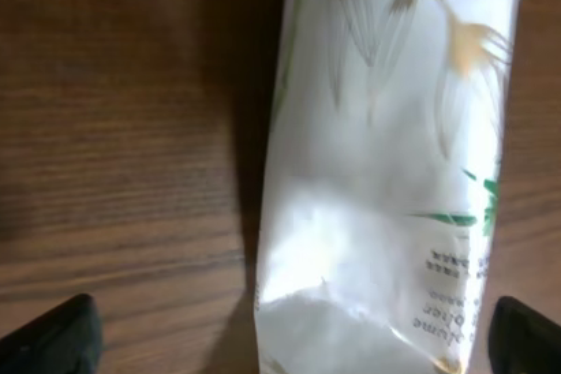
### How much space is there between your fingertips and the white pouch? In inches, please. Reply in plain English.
About 1.5 inches from the white pouch.

